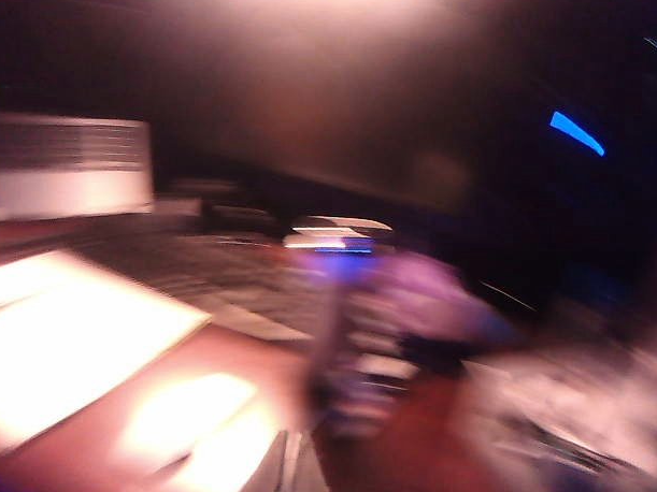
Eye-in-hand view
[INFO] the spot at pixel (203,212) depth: 88.4 centimetres
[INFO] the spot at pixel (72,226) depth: 83.4 centimetres
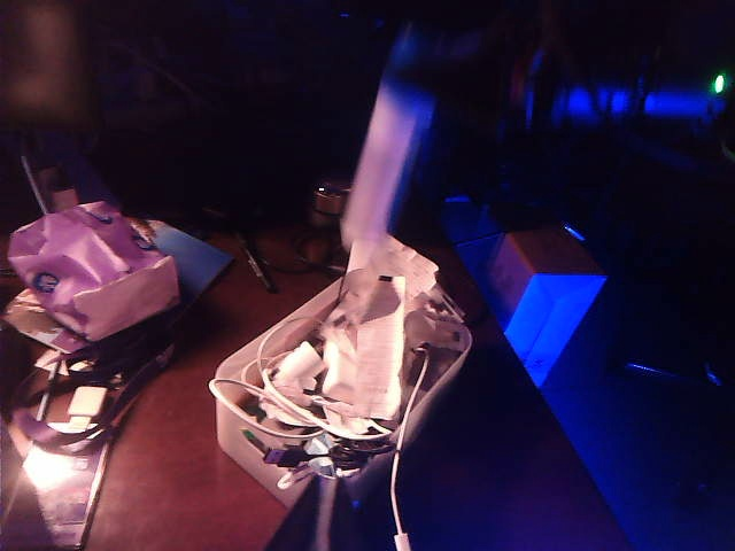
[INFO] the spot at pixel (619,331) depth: 184.9 centimetres
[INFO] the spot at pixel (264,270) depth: 65.2 centimetres
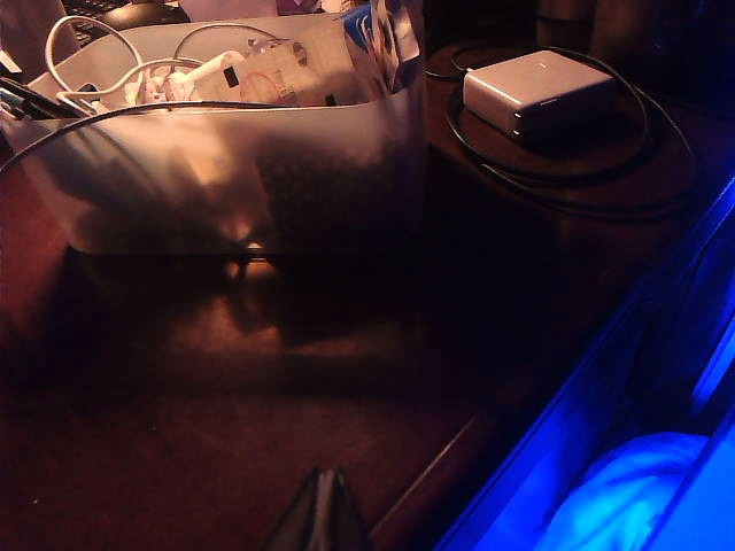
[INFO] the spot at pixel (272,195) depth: 26.8 centimetres
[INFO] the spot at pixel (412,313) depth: 25.2 centimetres
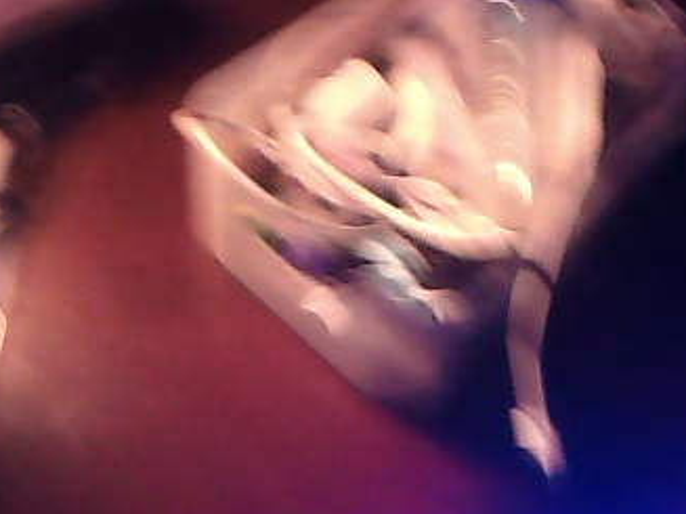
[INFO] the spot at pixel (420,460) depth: 42.5 centimetres
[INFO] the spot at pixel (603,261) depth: 49.3 centimetres
